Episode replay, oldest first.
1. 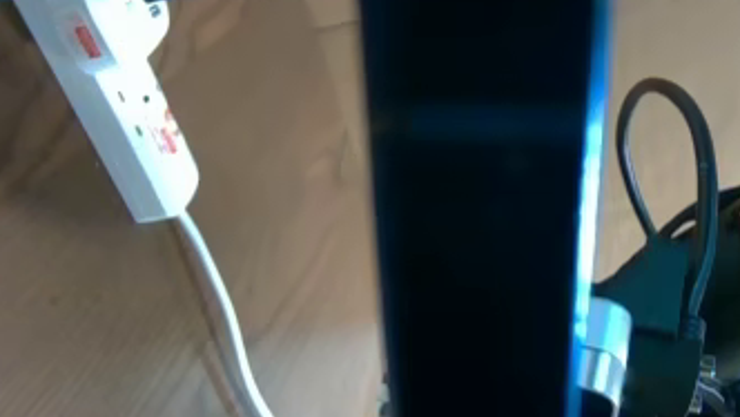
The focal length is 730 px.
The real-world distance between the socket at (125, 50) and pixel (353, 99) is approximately 52.2 cm.
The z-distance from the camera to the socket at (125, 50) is 42.7 cm.
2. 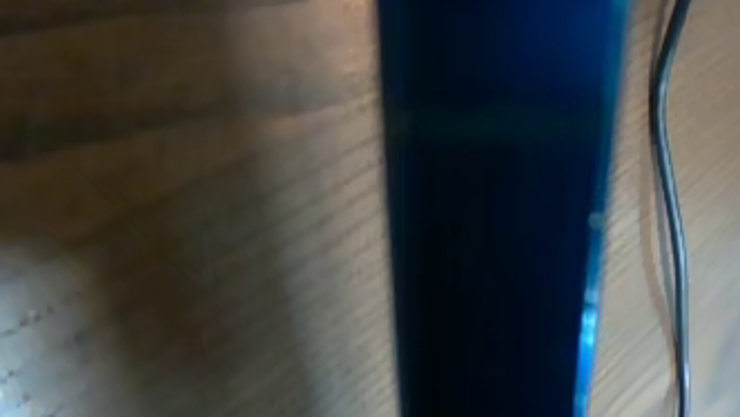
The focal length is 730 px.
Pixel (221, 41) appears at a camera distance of 13.3 cm.
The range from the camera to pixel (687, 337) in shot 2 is 28.1 cm.
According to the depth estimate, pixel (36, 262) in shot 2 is 12.1 cm from the camera.
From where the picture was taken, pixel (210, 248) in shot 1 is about 57.9 cm away.
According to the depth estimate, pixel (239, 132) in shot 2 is 13.9 cm from the camera.
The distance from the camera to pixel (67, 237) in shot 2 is 12.3 cm.
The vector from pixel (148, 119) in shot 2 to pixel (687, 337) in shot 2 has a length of 23.6 cm.
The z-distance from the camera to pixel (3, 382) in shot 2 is 12.1 cm.
